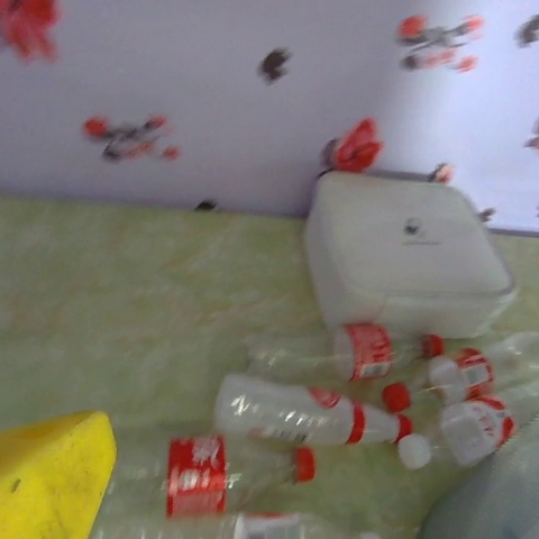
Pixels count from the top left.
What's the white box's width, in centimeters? 27.3 cm
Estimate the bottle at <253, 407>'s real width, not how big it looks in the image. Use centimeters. 5.2 cm
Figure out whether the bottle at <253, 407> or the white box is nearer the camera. the bottle
